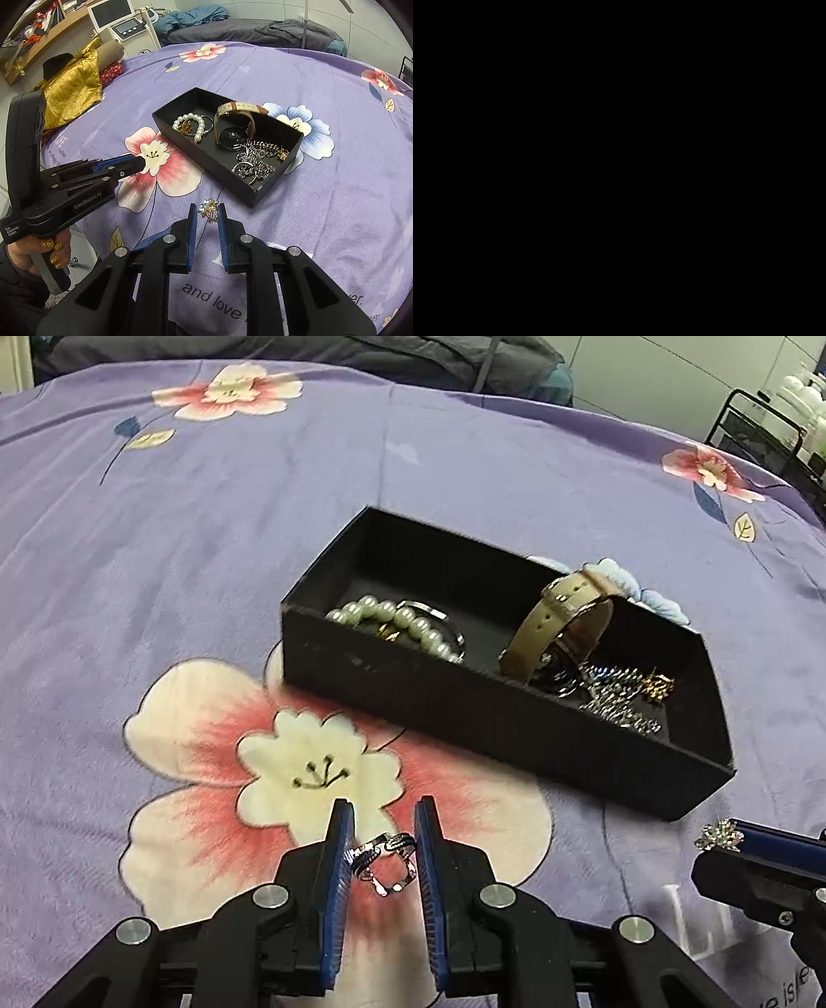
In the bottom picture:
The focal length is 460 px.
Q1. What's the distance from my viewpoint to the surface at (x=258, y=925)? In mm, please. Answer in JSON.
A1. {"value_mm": 67}

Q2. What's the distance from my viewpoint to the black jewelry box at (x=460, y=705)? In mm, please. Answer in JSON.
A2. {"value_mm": 167}

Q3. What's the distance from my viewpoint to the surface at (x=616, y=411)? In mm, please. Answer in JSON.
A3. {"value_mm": 1172}

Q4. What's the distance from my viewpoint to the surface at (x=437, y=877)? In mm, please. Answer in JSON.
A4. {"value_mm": 86}

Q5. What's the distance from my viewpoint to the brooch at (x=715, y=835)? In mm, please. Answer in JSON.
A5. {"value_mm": 126}

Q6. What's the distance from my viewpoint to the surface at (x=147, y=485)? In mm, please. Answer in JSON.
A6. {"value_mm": 265}

